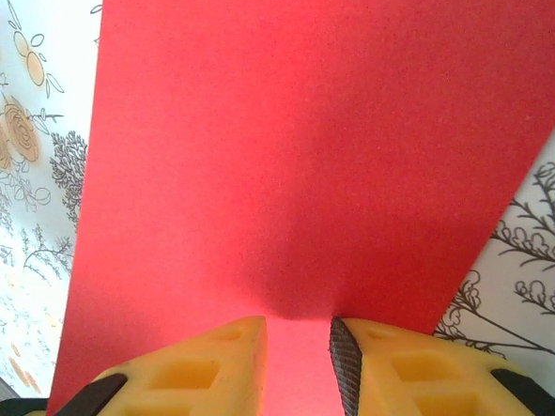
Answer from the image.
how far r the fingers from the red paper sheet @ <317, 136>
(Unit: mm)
50 mm.
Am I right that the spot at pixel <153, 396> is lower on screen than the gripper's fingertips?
Yes.
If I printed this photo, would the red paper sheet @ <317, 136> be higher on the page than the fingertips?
Yes.
